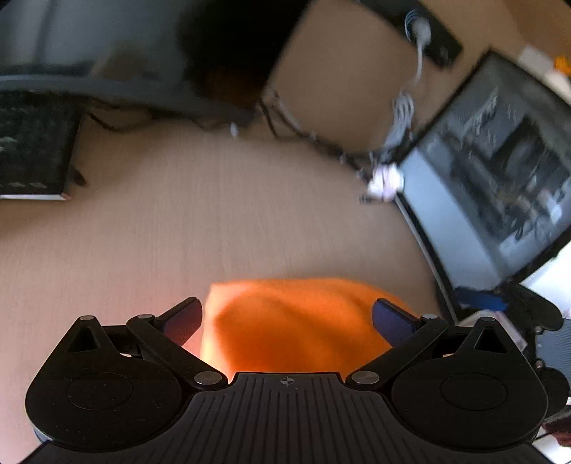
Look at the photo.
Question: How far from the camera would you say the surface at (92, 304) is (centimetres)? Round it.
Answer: It's 17 cm away.

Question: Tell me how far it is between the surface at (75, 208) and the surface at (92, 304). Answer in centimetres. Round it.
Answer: They're about 10 cm apart.

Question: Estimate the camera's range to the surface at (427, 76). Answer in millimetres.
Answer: 428 mm from the camera.

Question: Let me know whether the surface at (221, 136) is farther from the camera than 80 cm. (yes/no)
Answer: No.

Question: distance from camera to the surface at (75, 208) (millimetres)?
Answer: It's roughly 203 mm from the lens.

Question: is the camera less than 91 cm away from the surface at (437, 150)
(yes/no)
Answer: Yes.

